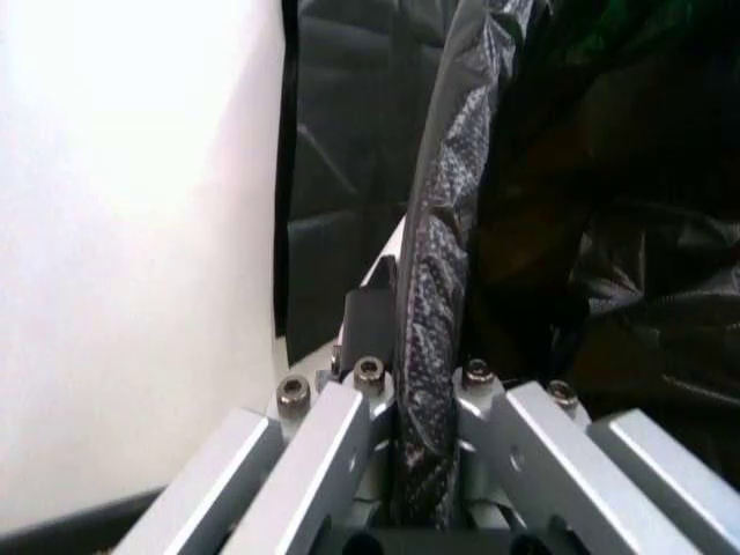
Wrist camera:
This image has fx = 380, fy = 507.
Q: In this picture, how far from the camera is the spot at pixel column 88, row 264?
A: 30.9 centimetres, roughly.
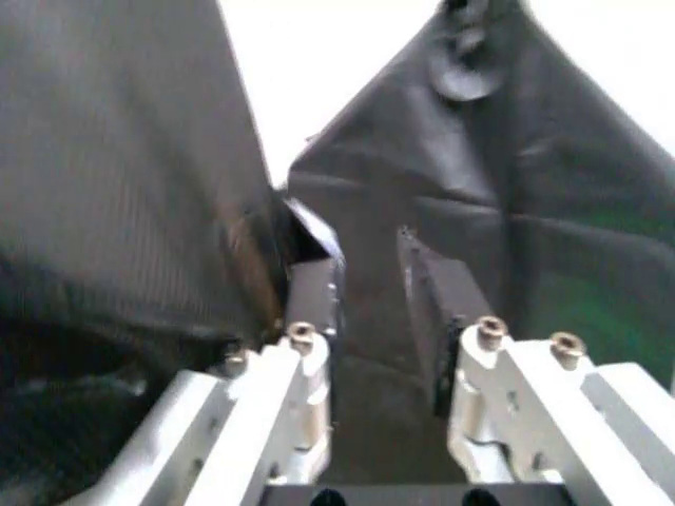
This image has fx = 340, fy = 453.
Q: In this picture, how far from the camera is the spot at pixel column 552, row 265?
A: 23.6 centimetres, roughly.
